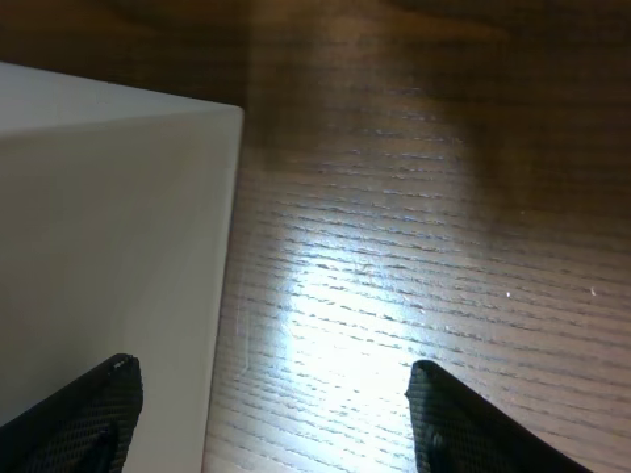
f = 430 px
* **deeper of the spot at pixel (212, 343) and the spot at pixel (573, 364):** spot at pixel (212, 343)
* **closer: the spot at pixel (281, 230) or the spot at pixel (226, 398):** spot at pixel (281, 230)
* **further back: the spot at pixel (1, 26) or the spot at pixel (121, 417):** spot at pixel (1, 26)
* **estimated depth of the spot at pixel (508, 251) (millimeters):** 125
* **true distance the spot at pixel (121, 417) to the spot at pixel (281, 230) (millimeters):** 76
